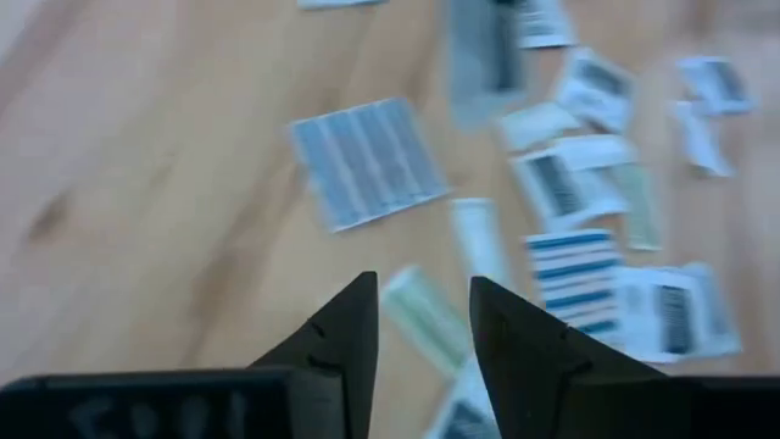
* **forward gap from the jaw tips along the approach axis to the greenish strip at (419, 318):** 6.0cm
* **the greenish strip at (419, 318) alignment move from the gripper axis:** right 0.2cm and down 4.9cm
